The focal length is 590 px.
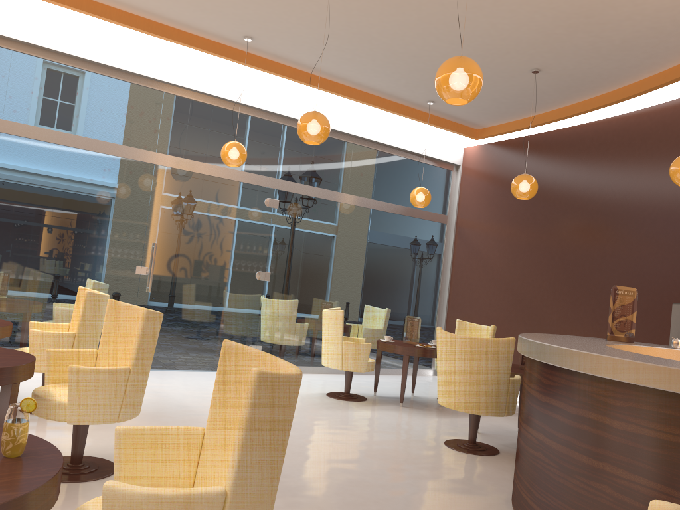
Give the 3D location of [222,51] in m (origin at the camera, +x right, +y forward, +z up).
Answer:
(-1.40, 7.05, 2.44)

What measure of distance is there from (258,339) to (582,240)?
446 centimetres

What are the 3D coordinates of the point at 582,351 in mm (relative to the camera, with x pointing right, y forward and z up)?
(1146, 2788, -457)

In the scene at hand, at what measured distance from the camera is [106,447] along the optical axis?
404cm

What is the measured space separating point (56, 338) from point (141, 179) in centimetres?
292

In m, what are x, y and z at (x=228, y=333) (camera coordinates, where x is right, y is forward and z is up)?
(-1.46, 7.71, -1.03)

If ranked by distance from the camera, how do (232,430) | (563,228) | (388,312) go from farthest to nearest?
(388,312) > (563,228) > (232,430)

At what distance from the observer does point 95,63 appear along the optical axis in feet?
22.1

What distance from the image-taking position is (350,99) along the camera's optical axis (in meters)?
8.12

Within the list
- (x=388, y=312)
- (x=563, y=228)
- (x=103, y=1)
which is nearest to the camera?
(x=103, y=1)

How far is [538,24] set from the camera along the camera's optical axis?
18.7ft

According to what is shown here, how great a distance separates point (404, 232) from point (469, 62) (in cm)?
578

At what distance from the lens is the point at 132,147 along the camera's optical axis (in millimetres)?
7000

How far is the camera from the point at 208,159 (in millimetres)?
7525

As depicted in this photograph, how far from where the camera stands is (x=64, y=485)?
329cm

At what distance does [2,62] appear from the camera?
247 inches

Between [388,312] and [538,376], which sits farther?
[388,312]

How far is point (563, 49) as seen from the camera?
6.17 m

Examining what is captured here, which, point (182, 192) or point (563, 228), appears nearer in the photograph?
point (182, 192)

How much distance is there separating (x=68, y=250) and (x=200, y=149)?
2.00 m

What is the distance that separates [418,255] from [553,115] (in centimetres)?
289

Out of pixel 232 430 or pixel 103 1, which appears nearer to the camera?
pixel 232 430

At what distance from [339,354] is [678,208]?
159 inches
